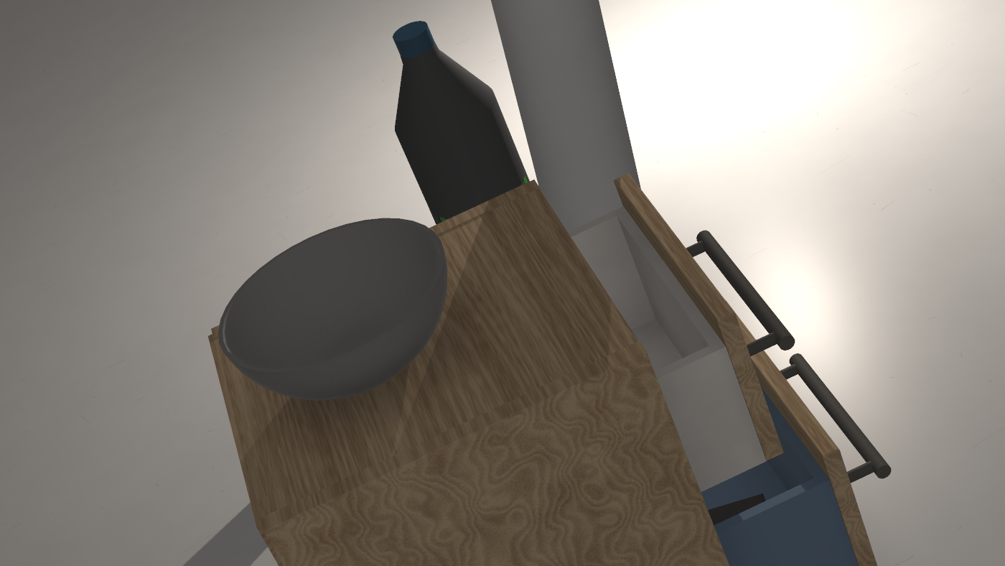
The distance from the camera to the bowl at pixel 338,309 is 1.2 m.
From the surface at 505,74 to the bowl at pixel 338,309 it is 0.9 m.
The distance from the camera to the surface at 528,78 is 1.3 m.
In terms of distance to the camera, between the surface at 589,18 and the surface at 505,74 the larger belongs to the surface at 505,74.
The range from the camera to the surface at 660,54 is 2.0 m.
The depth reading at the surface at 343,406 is 1.2 m.
